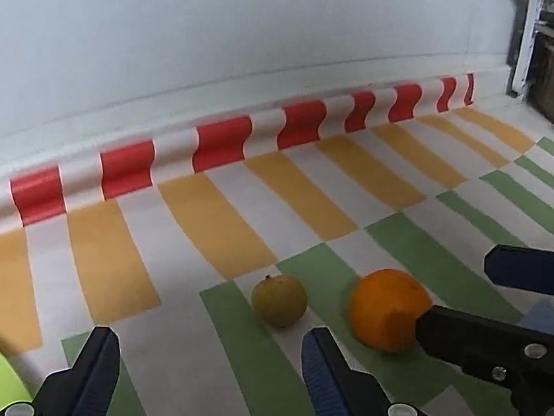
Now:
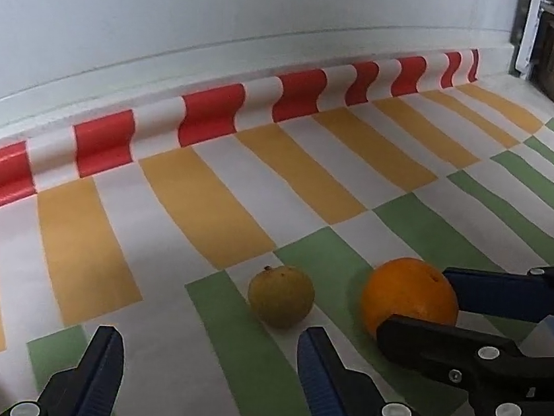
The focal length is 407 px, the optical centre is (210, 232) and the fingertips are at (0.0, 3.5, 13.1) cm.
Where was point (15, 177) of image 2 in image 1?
[47, 198]
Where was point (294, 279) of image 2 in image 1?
[290, 285]
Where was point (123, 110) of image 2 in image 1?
[143, 140]
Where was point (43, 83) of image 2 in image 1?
[72, 114]
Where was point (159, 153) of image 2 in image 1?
[175, 178]
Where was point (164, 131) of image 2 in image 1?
[180, 159]
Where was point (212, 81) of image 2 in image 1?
[222, 113]
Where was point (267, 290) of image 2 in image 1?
[267, 295]
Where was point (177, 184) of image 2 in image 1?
[192, 206]
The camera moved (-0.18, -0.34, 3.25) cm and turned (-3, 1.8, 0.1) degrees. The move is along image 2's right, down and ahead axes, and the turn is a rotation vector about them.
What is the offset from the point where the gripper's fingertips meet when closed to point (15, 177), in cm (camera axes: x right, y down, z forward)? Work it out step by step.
Match in image 1: (47, 198)
Lens distortion: too large to triangulate
Depth by eye ≈ 22.8 cm
Right of the camera ≈ -12.0 cm
Down from the camera ≈ -3.3 cm
From the fingertips = (right, down, depth) − fingertips = (-12.0, -3.3, 22.8) − (0.0, 3.5, 13.1) = (-12.0, -6.8, 9.7) cm
Between the fingers? no
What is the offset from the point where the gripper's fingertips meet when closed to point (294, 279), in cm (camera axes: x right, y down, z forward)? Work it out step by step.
Match in image 1: (290, 285)
Lens distortion: small
Without the rotation = (290, 285) rotated by (3, -1.8, -0.1) degrees = (276, 263)
Parallax in x = 276 − 294 = -18 px
Pixels from centre = 276 − 210 = 66 px
Depth = (focal length × move right − pixels from centre × move ahead) ÷ parallax = (407 × (-0.18) − 66 × 3.25) ÷ (-18) = (-73.26 − 214.5) ÷ (-18) = -287.76 ÷ (-18) = 16.0 cm
Right of the camera = (x − centre x) × depth ÷ focal length = (294 − 210) × 16.0 ÷ 407 = 3.3 cm
Down from the camera = (y − centre y) × depth ÷ focal length = (279 − 232) × 16.0 ÷ 407 = 1.8 cm
From the fingertips = (right, down, depth) − fingertips = (3.3, 1.8, 16.0) − (0.0, 3.5, 13.1) = (3.3, -1.7, 2.9) cm
Between the fingers? no
